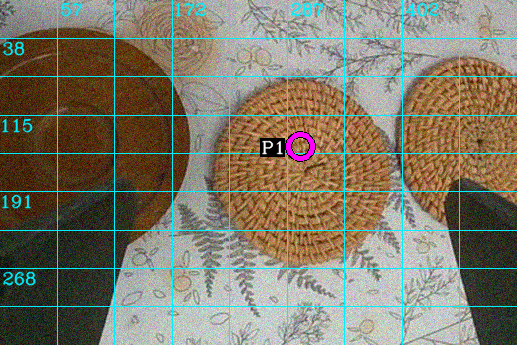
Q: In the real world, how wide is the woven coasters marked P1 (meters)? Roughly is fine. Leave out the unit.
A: 0.10
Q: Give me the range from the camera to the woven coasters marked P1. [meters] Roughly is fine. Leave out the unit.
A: 0.28
